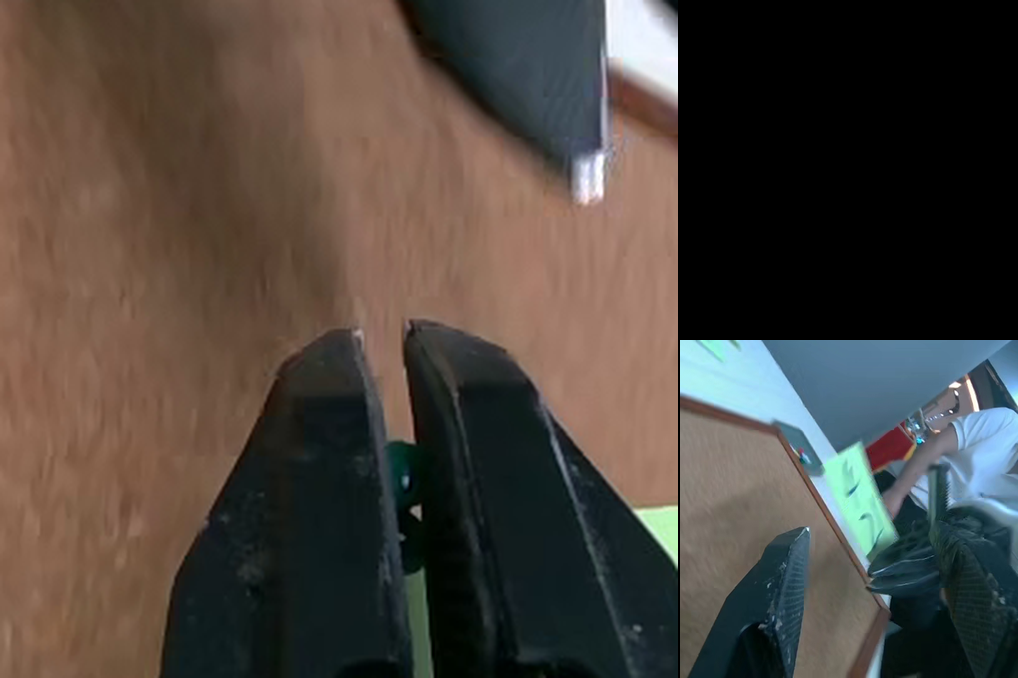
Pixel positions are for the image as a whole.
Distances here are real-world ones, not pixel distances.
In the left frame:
direct distance the point at (x=577, y=457)–the point at (x=422, y=459) = 0.014 meters
farther item, the point at (x=138, y=402) vs the point at (x=597, y=362) = the point at (x=597, y=362)
camera range to the point at (x=422, y=459) = 0.087 meters
camera-to-point at (x=577, y=457) distance = 0.078 meters
the point at (x=597, y=362) to the point at (x=210, y=627) dist = 0.224 meters
